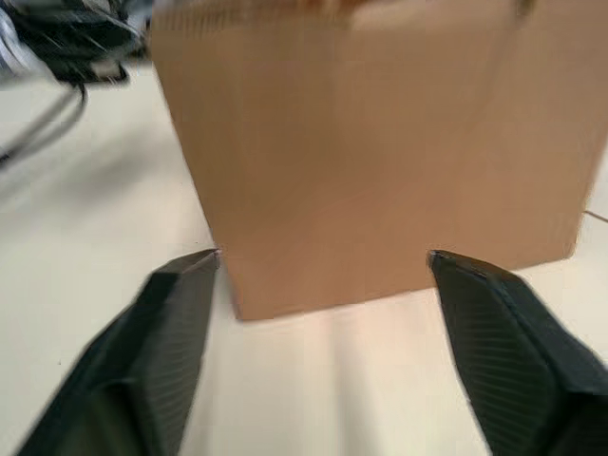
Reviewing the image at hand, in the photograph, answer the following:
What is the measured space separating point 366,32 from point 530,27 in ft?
0.206

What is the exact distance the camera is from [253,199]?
16.1cm

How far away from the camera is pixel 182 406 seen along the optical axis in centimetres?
7.2

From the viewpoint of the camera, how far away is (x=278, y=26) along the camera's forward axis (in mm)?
128

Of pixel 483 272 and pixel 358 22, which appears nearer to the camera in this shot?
pixel 483 272

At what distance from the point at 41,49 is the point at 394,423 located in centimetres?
28.4

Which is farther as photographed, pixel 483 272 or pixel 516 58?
pixel 516 58

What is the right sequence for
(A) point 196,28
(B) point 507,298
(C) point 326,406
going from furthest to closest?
(C) point 326,406 → (A) point 196,28 → (B) point 507,298

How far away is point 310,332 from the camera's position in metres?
0.204

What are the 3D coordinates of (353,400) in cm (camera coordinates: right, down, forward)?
(2.5, 8.1, 17.4)

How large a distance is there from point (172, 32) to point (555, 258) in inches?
8.94

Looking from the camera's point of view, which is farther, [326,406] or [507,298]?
[326,406]

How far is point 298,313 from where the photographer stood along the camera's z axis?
21.1cm

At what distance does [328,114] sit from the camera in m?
0.145

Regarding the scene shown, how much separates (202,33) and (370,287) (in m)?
0.144

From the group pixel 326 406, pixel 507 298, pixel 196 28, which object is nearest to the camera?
pixel 507 298

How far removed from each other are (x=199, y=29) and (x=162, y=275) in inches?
3.60

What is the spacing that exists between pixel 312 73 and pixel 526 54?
84mm

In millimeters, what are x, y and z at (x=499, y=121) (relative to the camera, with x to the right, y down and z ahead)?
(84, -45, 158)

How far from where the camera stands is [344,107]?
0.474 ft

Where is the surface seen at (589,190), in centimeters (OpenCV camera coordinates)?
(14.8, -1.8, 19.0)

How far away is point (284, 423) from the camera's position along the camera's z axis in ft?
0.559

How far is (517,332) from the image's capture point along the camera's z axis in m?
0.062
